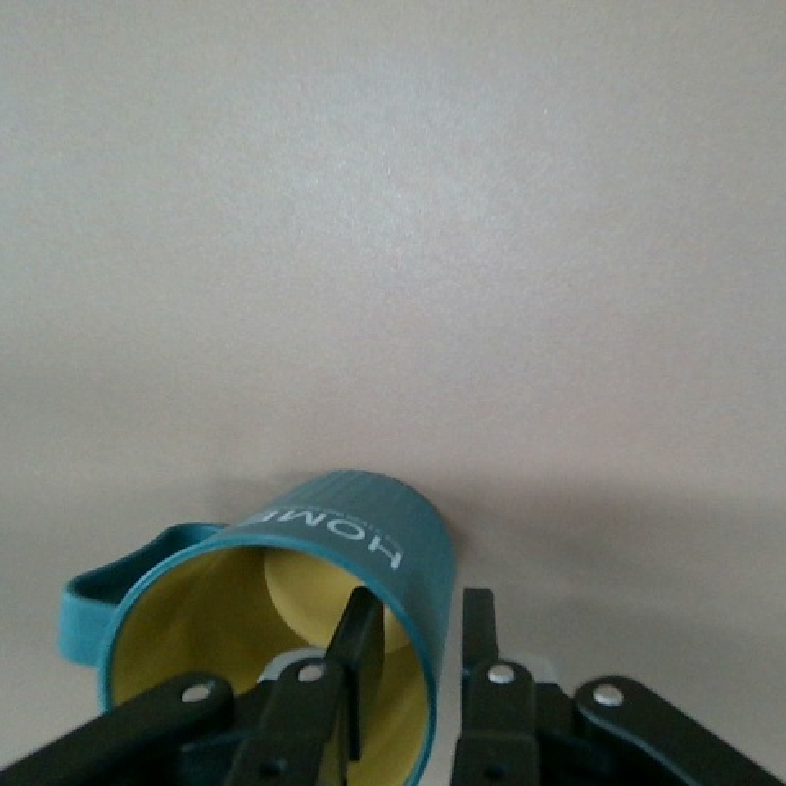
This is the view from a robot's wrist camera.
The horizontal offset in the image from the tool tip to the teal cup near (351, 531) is 2.0 centimetres to the left.
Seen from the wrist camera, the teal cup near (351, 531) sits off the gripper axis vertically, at 2.3 centimetres up.
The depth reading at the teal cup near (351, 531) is 16.8 centimetres.
